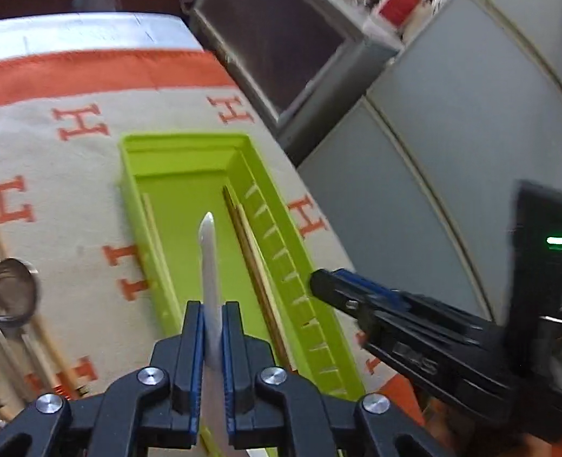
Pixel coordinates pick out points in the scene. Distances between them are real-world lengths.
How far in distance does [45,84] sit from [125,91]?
8.7 centimetres

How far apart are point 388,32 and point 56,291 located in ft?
2.80

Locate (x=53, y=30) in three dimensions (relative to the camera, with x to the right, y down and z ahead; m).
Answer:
(-0.269, -0.251, 0.287)

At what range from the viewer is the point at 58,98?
0.25 meters

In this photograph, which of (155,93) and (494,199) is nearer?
(155,93)

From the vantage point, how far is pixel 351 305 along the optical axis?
0.611 ft

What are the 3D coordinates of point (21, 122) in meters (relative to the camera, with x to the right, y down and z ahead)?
(-0.222, -0.095, 0.215)

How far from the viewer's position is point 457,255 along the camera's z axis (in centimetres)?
57.1

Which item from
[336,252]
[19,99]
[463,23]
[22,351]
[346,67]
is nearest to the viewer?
[22,351]

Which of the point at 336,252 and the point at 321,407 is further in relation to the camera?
the point at 336,252

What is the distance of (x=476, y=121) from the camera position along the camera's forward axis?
49.3 cm

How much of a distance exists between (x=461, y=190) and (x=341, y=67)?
35.1 centimetres

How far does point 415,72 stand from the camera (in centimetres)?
54.8

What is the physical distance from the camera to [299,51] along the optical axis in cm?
70.3

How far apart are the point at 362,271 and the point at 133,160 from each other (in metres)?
0.60

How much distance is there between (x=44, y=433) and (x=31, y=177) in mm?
232

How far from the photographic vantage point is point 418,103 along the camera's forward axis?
0.56 meters

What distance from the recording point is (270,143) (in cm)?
37.7

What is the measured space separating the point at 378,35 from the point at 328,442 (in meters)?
0.75

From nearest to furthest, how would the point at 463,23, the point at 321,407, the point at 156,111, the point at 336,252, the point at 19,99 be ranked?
the point at 321,407 < the point at 19,99 < the point at 156,111 < the point at 336,252 < the point at 463,23

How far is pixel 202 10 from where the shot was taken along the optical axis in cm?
89.2

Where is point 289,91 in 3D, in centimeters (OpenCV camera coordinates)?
(3.0, -32.6, 75.3)

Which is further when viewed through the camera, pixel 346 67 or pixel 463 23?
pixel 346 67
